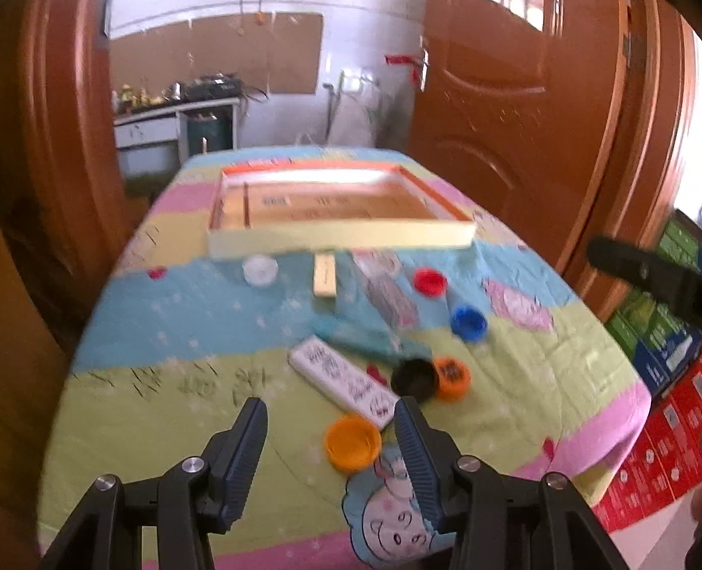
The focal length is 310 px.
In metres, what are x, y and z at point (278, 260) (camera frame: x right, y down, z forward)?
(-0.069, -0.024, 0.291)

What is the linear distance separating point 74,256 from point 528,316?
0.436 metres

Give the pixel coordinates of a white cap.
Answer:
(259, 270)

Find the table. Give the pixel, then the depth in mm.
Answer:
[512, 358], 224 mm

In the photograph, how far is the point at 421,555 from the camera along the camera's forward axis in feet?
0.351

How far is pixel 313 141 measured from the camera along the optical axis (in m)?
1.403

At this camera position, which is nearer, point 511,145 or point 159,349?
point 159,349

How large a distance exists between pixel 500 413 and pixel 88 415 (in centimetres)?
27.6

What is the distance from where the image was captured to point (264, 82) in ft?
5.753

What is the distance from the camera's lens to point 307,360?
0.190 metres

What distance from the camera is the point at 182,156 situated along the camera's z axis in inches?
59.89

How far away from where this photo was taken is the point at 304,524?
0.382 feet

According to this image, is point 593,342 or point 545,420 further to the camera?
point 593,342

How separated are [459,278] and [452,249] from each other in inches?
2.41

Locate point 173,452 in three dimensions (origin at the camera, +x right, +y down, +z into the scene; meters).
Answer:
(-0.097, 0.090, 0.132)

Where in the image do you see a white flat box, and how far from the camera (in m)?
(343, 381), 0.179 m

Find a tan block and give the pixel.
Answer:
(324,278)

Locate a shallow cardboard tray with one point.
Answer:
(339, 235)

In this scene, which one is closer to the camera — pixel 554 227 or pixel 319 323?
pixel 319 323

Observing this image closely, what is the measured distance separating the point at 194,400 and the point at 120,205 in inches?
10.64

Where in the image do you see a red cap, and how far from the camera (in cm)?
(429, 282), 28.8 cm

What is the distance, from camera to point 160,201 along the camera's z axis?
39.4 centimetres

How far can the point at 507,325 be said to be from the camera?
25.6 centimetres
